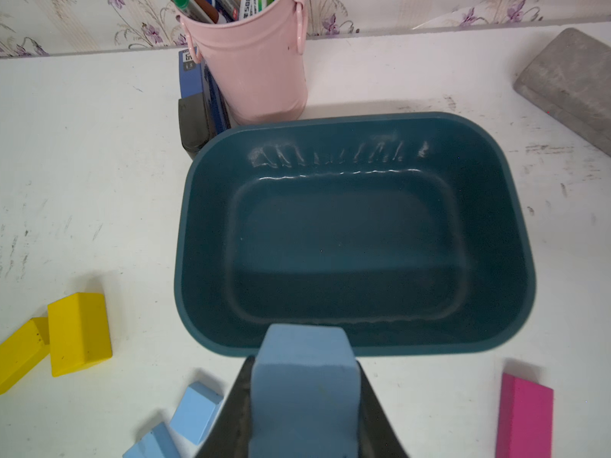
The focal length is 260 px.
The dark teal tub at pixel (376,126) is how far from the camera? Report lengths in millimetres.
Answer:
210 millimetres
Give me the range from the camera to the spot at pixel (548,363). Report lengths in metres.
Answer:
0.21 metres
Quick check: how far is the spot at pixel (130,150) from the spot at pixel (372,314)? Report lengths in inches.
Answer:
12 inches
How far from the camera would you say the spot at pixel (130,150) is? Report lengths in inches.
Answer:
11 inches
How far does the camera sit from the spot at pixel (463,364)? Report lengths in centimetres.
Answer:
21 centimetres
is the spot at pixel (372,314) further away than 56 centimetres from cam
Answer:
no
